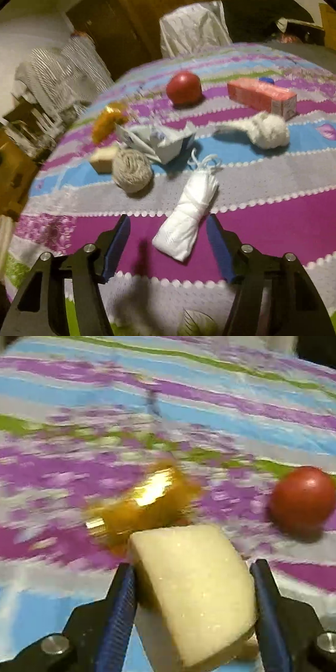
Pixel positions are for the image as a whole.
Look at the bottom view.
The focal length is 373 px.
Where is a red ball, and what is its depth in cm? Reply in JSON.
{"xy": [303, 496], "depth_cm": 39.7}
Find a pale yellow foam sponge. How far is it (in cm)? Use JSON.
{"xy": [194, 599], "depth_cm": 10.1}
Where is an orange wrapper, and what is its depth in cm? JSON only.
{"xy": [140, 501], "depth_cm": 33.0}
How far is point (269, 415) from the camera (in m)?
0.69
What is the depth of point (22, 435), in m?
0.42
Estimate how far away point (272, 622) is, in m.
0.09
